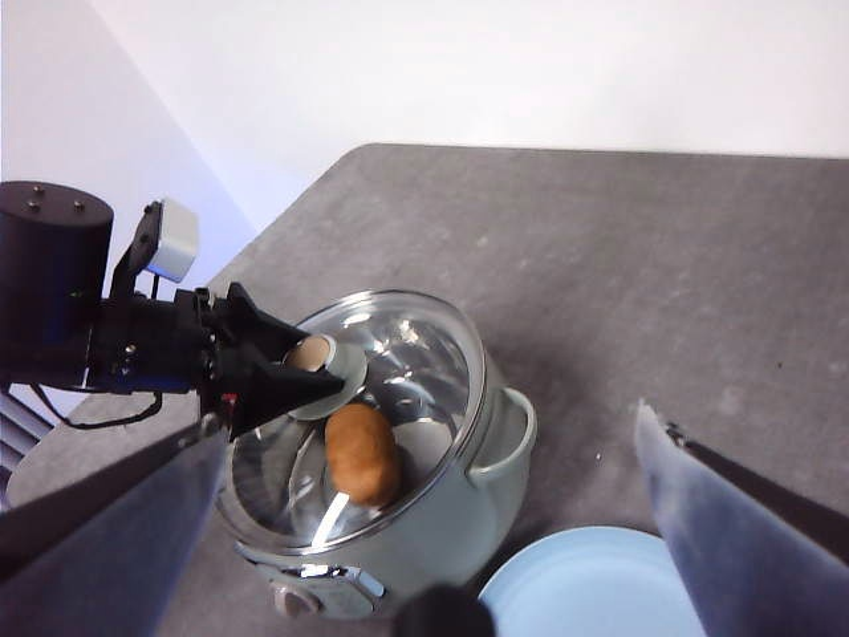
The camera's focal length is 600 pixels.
To place the plate @ (590, 580) at the potato @ (364, 463), the robot would have to move it horizontally to the left in the image.
Looking at the gripper, you'd find the lid @ (422, 348) off to the left in this shot.
Toward the plate @ (590, 580), the potato @ (364, 463) must move in the image in this vertical direction: down.
Vertical direction in the photo, the plate @ (590, 580) to the lid @ (422, 348): up.
